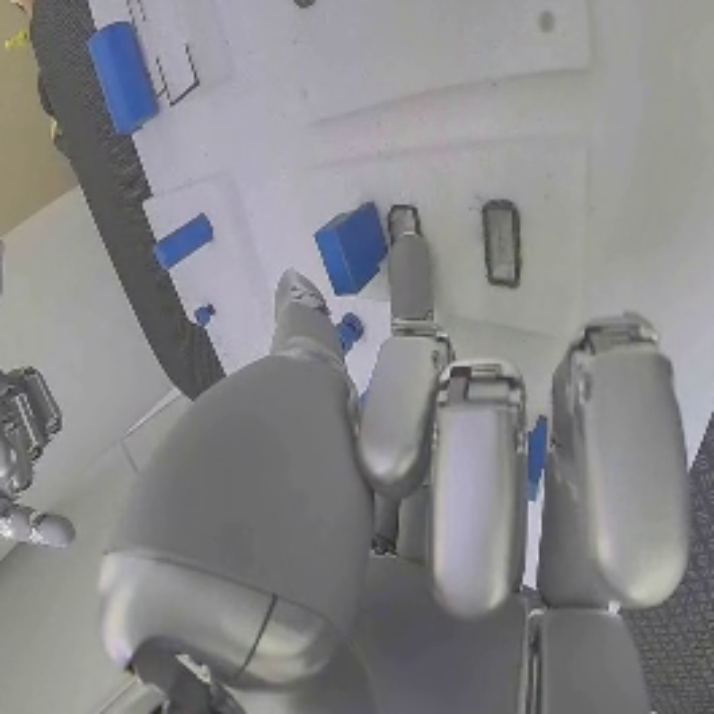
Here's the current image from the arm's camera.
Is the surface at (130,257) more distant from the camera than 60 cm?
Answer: No
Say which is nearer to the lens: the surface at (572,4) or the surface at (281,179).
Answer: surface at (572,4)
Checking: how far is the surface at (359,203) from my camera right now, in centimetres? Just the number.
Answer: 14.5
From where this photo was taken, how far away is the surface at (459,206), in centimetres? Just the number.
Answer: 11.7
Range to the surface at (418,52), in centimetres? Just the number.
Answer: 9.6
